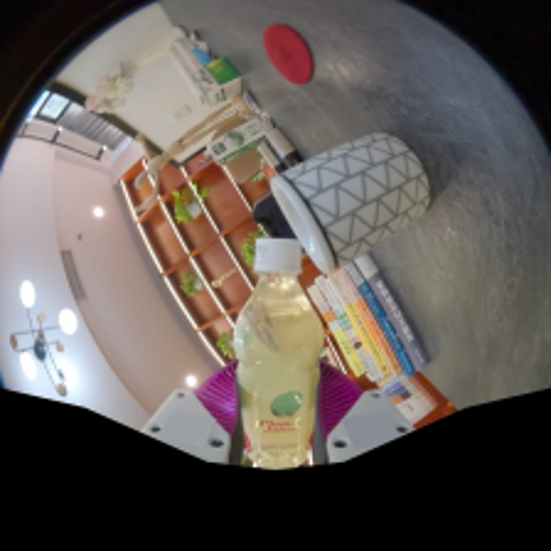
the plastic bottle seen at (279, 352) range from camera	0.10m
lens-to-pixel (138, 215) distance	2.29m
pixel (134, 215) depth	2.23m
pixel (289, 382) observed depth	0.10m
